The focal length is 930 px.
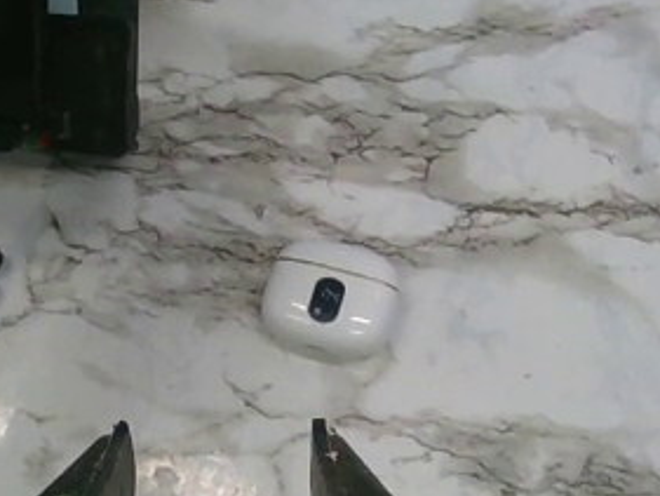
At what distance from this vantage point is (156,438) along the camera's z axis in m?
0.37

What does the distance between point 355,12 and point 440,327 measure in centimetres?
16.3

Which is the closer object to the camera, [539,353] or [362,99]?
[539,353]

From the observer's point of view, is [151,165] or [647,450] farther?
[151,165]

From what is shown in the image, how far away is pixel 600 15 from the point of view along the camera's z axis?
45.0 cm

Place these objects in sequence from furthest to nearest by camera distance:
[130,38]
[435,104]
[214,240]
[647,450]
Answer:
[435,104]
[214,240]
[647,450]
[130,38]

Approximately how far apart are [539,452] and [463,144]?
14.0cm

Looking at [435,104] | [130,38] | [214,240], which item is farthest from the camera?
[435,104]

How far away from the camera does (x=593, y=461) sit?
361 millimetres

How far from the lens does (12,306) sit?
15.41 inches

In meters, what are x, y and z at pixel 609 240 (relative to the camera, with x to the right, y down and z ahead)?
(0.117, -0.002, 0.401)

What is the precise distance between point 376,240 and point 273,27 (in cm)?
12.2

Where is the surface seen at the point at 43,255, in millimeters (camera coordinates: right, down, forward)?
(-127, 3, 402)

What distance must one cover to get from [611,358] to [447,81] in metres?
0.15

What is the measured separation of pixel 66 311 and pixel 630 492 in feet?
0.79

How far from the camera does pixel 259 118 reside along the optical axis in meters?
0.43

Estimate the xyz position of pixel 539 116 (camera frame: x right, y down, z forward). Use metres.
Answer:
(0.093, -0.058, 0.428)

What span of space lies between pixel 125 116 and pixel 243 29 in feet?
0.43

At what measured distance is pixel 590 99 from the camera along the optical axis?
43.1cm

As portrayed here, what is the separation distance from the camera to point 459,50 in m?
0.44

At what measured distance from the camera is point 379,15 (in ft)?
1.49

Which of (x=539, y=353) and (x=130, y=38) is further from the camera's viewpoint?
(x=539, y=353)

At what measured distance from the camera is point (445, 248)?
40.1cm
